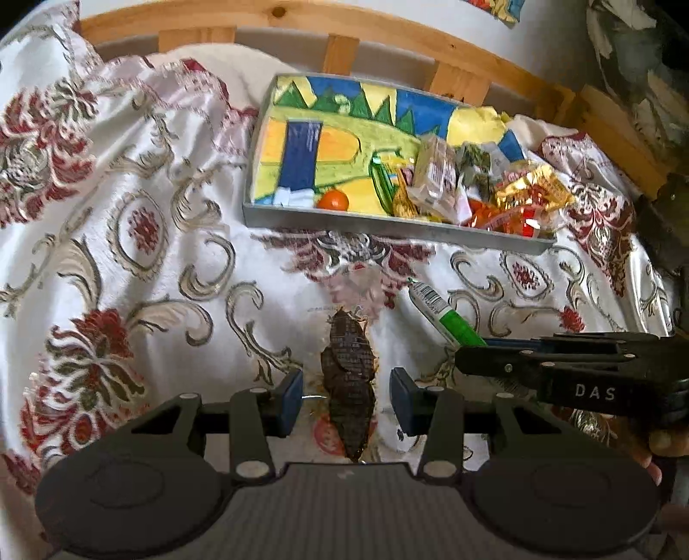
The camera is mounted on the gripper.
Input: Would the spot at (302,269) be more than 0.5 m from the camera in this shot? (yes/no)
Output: no
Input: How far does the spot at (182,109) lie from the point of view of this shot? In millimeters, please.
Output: approx. 286 mm
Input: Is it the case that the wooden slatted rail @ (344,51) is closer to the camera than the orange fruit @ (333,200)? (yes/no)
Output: no
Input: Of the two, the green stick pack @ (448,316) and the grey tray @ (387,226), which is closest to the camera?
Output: the green stick pack
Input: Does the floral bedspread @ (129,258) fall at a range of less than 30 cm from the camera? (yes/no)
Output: yes
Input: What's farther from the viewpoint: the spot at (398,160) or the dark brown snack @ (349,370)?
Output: the spot at (398,160)
